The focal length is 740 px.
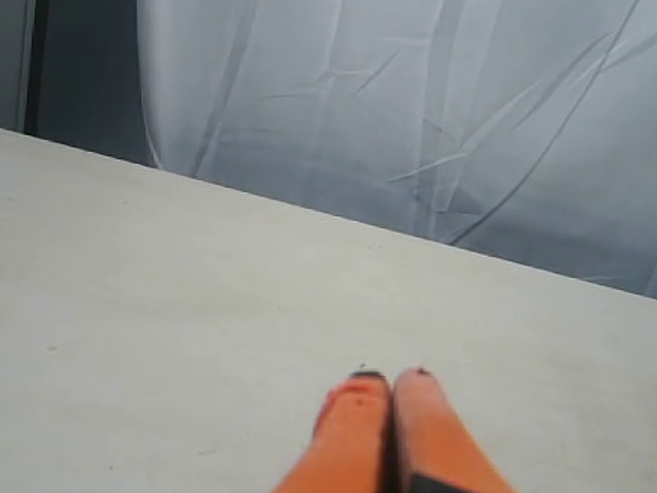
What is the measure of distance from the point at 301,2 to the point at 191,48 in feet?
0.371

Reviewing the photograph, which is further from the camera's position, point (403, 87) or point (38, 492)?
point (403, 87)

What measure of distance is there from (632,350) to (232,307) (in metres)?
0.339

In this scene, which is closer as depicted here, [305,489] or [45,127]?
[305,489]

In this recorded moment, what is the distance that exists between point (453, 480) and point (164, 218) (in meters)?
0.544

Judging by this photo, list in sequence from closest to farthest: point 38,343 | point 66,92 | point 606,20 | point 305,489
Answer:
point 305,489 < point 38,343 < point 606,20 < point 66,92

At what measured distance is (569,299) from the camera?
67.1cm

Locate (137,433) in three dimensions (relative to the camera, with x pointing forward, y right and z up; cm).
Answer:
(39.1, -9.7, -9.5)

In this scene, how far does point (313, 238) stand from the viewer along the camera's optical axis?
2.118ft

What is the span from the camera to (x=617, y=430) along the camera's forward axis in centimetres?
50.3

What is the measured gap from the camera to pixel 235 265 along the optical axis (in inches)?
22.43

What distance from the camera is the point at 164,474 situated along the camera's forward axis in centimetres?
37.1

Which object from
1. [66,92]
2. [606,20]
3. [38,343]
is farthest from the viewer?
[66,92]

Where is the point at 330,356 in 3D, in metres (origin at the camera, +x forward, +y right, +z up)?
(0.493, 0.001, -0.073)

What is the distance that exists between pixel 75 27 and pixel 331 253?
1.600 ft

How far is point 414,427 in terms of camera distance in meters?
0.096

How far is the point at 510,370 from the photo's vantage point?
536 millimetres

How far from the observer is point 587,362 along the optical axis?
57.5 centimetres

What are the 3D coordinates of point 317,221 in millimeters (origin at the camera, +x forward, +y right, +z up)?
(676, -9, 23)

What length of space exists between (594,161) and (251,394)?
1.562 feet

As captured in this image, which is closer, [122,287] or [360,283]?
[122,287]

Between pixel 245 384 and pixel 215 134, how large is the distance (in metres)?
0.361

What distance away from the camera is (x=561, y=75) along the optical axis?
707 mm
